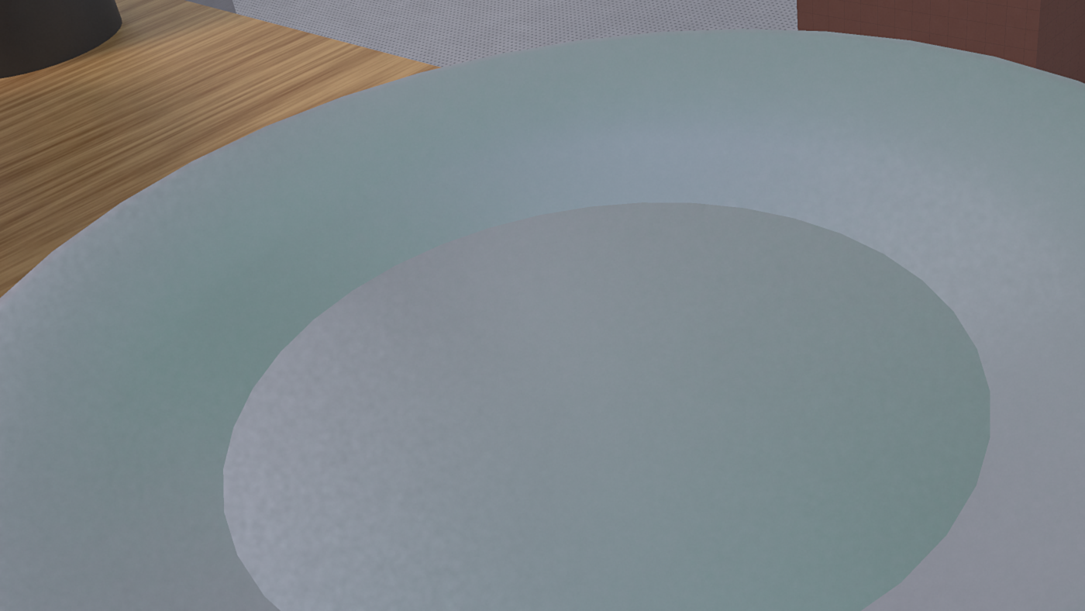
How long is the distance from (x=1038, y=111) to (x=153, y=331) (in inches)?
6.52

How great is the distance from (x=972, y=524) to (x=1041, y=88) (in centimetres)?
10.1

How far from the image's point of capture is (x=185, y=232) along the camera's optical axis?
0.781 feet

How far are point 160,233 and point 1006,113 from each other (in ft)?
0.534

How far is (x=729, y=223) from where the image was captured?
23.4cm

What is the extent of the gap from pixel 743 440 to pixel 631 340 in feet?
0.109

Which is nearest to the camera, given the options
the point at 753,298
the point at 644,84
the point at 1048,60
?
the point at 753,298

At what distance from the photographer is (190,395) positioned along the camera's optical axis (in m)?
0.208

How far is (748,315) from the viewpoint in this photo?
0.208 m

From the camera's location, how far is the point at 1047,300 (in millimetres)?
191

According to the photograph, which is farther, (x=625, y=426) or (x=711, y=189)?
(x=711, y=189)

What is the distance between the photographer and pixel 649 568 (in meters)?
0.163

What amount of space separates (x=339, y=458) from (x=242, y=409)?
0.99 inches

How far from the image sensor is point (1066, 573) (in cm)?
14.3

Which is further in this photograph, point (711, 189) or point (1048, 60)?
point (1048, 60)

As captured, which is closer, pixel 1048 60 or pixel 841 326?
pixel 841 326

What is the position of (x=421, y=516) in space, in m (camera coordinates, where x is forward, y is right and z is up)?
(0.178, -0.018, -0.031)

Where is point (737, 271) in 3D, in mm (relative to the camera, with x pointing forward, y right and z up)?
(219, 35, 6)

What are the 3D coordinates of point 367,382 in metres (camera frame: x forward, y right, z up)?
(0.209, -0.030, -0.013)

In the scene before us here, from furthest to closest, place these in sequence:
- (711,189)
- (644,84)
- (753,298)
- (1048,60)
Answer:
(1048,60) > (644,84) > (711,189) > (753,298)

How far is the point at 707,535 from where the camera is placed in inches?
6.54

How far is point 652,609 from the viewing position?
0.157m

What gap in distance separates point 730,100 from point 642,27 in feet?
8.673
